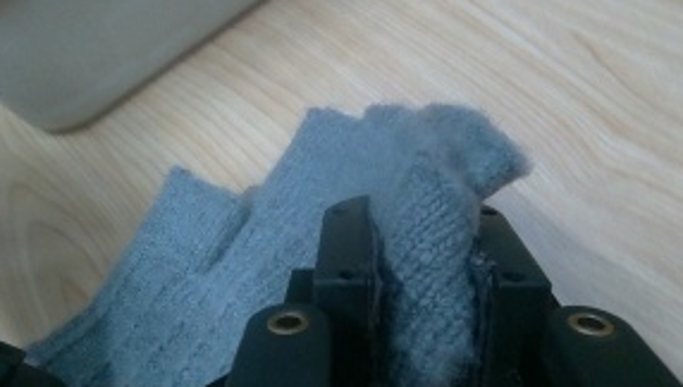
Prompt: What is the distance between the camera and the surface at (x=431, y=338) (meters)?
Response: About 0.080 m

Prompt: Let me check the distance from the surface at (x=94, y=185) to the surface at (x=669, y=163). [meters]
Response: About 0.232 m

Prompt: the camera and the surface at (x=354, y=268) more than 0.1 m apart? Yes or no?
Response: No

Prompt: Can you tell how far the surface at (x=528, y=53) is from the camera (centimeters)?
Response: About 22.1 cm

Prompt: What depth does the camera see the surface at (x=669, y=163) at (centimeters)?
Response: About 17.9 cm

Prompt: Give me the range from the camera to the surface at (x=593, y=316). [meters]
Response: About 0.071 m

